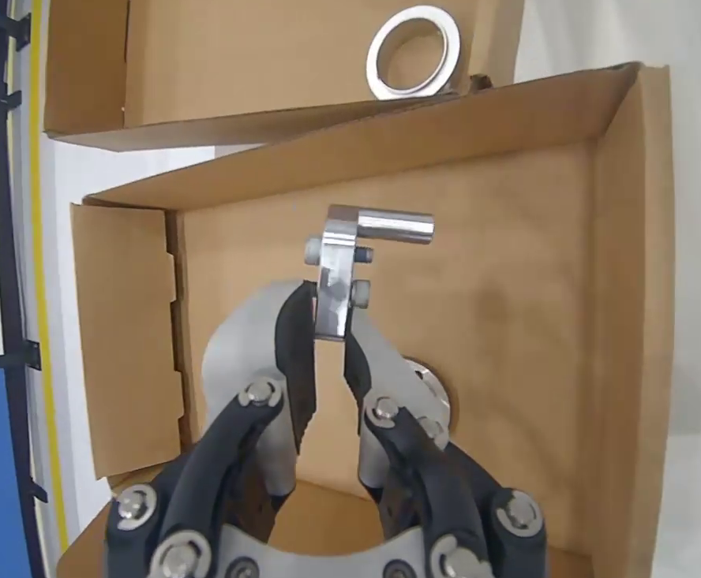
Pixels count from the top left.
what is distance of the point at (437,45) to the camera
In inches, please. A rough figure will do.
Approximately 8in
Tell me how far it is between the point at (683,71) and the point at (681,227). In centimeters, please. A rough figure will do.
Approximately 6cm
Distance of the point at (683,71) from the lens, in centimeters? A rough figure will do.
Approximately 16cm
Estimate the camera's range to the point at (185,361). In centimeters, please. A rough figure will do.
Approximately 28cm
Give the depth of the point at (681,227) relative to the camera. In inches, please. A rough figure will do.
Approximately 7in
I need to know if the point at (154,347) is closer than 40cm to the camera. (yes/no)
Yes
